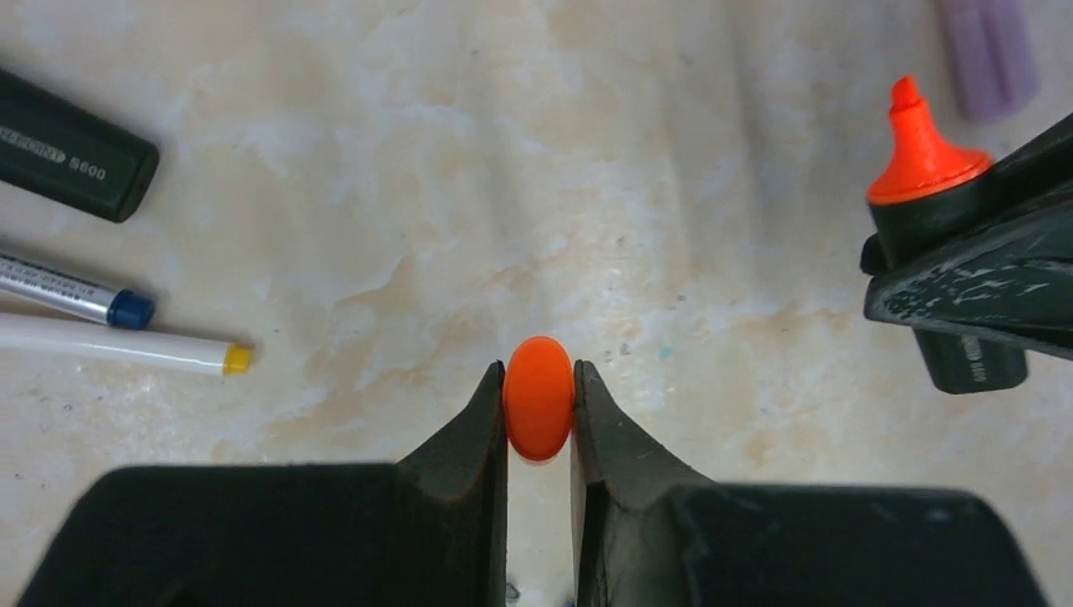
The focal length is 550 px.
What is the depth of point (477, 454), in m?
0.085
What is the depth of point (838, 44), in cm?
20.6
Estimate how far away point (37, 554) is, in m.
0.158
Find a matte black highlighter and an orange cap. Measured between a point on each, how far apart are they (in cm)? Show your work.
Matte black highlighter: pixel (72, 158), depth ≈ 13.8 cm
Orange cap: pixel (929, 167), depth ≈ 13.1 cm
Gap across the image ≈ 21.4 cm
Depth gap = 13.8 - 13.1 = 0.7 cm
Straight-line distance = √(gap across the image² + depth gap²) = √(21.4² + 0.7²) = 21.4 cm
